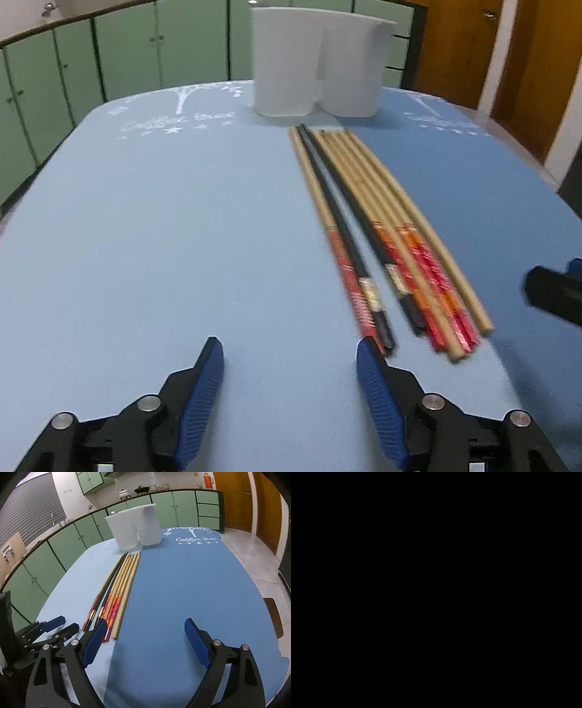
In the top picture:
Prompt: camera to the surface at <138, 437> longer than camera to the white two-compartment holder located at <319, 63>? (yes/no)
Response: no

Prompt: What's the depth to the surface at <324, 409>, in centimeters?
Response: approximately 10.9cm

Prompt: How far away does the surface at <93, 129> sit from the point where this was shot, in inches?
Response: approximately 12.1in

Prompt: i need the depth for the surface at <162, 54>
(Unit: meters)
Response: approximately 1.645m

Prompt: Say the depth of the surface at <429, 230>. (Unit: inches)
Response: approximately 7.4in

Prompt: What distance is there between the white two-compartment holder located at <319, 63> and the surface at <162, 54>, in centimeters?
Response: approximately 189.7cm

